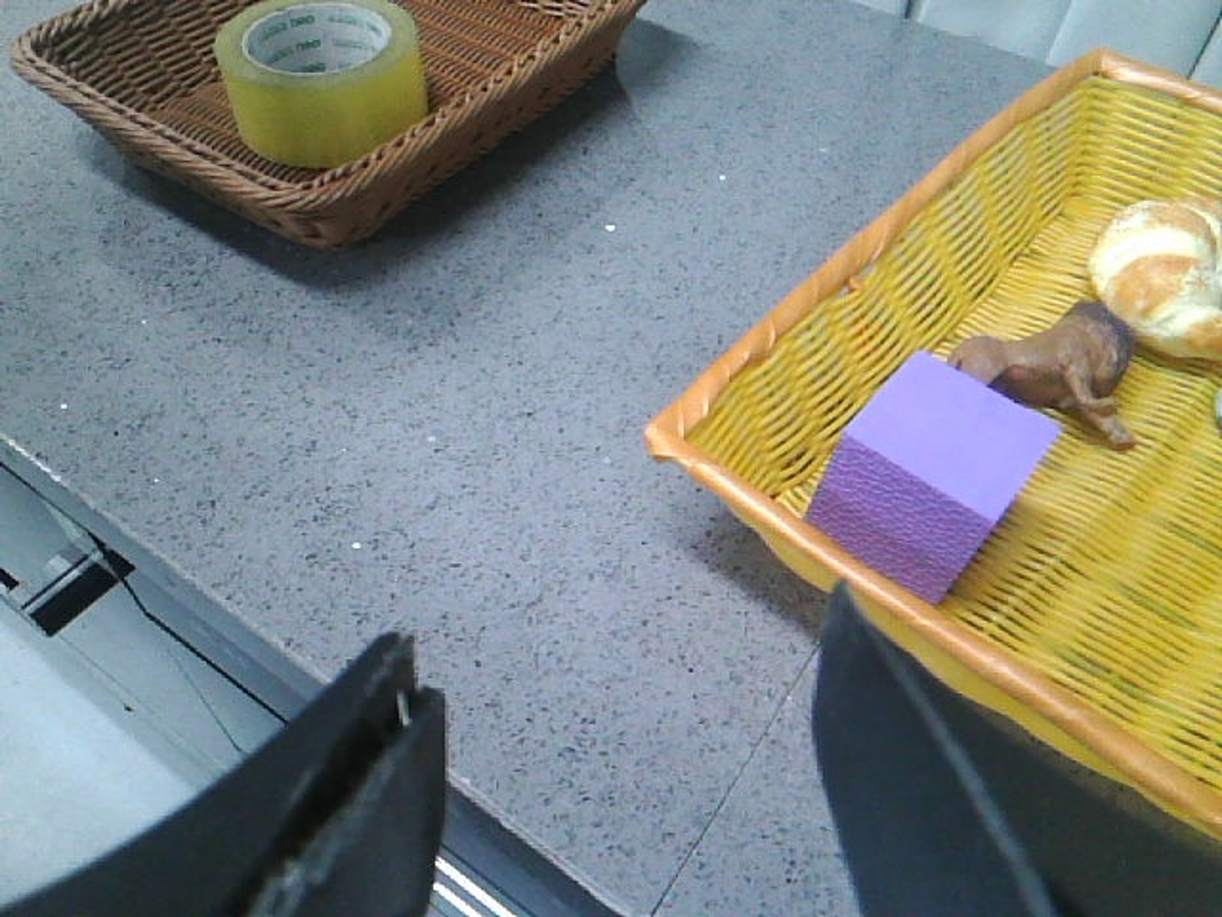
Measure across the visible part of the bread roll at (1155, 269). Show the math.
Real size ~ 7.3 cm
Edges: (1155, 201), (1155, 348)
Apparent size = 348 - 201 = 147 px
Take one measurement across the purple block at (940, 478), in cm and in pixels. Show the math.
Real size ~ 5.8 cm
Edges: (853, 420), (999, 518)
Apparent size = sqrt((999 - 853)**2 + (518 - 420)**2) = 176 px
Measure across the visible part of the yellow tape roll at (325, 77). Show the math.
Real size ~ 10.5 cm
Edges: (226, 84), (424, 84)
Apparent size = 424 - 226 = 198 px
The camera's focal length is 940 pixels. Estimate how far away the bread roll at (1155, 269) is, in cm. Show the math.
Distance from the camera = focal length * real size / apparent size = 940 * 7.3 / 147 = 46.7 cm
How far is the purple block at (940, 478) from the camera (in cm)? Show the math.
Distance from the camera = focal length * real size / apparent size = 940 * 5.8 / 176 = 31.0 cm
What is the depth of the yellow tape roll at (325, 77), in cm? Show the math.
Distance from the camera = focal length * real size / apparent size = 940 * 10.5 / 198 = 49.8 cm
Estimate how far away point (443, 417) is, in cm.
43.5
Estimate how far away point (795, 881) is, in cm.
30.9
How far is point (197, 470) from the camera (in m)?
0.411
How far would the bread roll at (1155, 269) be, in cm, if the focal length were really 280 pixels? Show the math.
Distance from the camera = focal length * real size / apparent size = 280 * 7.3 / 147 = 13.9 cm
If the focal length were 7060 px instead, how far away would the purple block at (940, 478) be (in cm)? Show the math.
Distance from the camera = focal length * real size / apparent size = 7060 * 5.8 / 176 = 232.7 cm
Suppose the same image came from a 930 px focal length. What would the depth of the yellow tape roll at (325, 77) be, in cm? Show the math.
Distance from the camera = focal length * real size / apparent size = 930 * 10.5 / 198 = 49.3 cm
